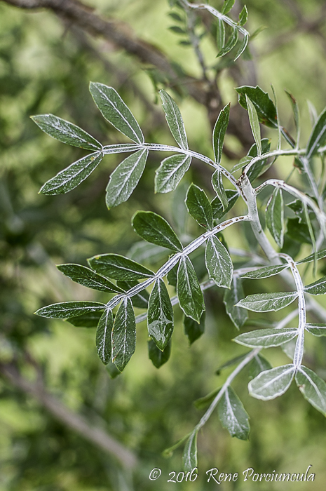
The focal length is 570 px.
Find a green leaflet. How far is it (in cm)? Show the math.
Location: (123, 334)
Edges: (120, 371), (127, 297)
Size in the image = sqrt((127 - 120)^2 + (371 - 297)^2) = 74 px
Physical size ≈ 3.0 cm
Distance from the camera = focal length * physical size / size in the image = 570 * 3.0 / 74 = 23.1 cm
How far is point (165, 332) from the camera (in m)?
0.231
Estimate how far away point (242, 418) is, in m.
0.275
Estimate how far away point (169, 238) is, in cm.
23.3
